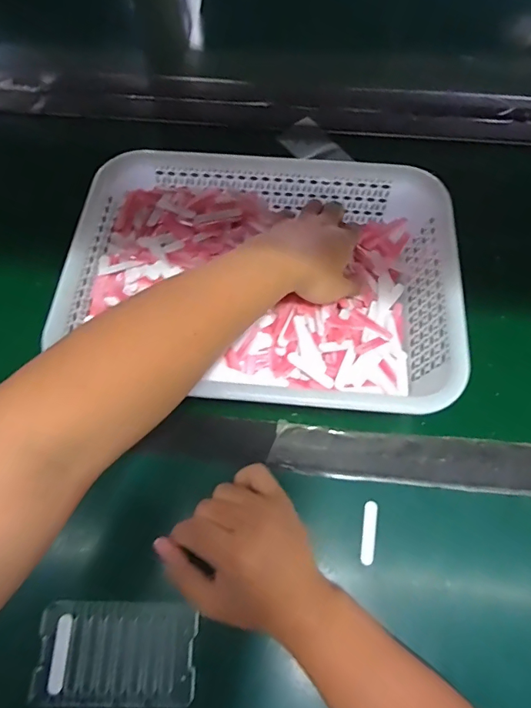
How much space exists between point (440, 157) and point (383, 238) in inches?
7.15

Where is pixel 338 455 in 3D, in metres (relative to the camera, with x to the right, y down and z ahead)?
(0.068, 0.095, 0.418)

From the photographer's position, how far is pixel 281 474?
1.360 feet

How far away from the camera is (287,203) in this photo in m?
0.501

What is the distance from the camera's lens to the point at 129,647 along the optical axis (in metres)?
0.351

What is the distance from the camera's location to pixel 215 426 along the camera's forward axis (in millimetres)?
457

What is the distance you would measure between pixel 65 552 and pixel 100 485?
0.067m

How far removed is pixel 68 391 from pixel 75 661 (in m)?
0.242

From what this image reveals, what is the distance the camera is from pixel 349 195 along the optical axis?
489 mm

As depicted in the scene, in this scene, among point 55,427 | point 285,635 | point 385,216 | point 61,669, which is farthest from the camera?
point 385,216

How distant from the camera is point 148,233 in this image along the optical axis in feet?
1.526

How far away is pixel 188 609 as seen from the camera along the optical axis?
0.362 meters

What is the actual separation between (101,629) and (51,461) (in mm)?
201

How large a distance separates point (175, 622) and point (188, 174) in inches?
16.86

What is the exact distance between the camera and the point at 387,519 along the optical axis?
397 mm

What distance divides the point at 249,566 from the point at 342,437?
0.157 m

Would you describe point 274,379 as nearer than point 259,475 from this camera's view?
No

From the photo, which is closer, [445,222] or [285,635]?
[285,635]

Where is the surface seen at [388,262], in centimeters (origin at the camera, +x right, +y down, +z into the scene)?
(13.8, -10.3, 50.5)

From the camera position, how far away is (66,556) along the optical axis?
408 millimetres

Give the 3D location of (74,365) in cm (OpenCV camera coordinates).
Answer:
(-10.7, 0.6, 25.2)

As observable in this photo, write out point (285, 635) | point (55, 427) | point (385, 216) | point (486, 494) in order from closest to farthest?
point (55, 427), point (285, 635), point (486, 494), point (385, 216)

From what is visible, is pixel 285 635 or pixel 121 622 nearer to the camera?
pixel 285 635
